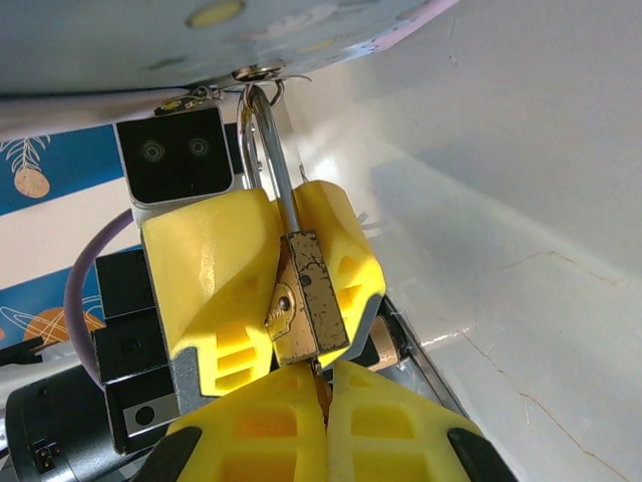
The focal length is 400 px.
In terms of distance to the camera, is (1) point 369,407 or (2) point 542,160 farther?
(2) point 542,160

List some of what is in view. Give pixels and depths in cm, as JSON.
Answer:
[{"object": "key", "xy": [321, 381], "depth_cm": 8.0}, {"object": "padlock", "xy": [310, 300], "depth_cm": 8.0}]

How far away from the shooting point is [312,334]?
0.078 meters

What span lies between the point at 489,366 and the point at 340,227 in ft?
0.405

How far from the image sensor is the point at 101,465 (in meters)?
0.182

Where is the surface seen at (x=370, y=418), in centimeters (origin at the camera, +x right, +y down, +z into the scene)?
(0.9, 3.2, 7.2)

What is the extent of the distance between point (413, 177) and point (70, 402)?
19.2cm

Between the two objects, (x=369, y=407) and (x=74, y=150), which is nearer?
(x=369, y=407)

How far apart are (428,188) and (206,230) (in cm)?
11.4

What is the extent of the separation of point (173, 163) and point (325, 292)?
10.9cm

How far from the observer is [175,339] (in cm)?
8.6

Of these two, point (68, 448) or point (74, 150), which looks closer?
point (68, 448)

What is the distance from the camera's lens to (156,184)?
15.8 cm

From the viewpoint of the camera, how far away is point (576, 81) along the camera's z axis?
7.8 centimetres

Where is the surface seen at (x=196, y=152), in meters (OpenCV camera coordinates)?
(-0.052, -0.037, 0.166)

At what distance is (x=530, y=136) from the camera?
97 mm

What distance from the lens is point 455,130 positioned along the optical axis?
0.433 feet

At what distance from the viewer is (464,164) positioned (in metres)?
0.134
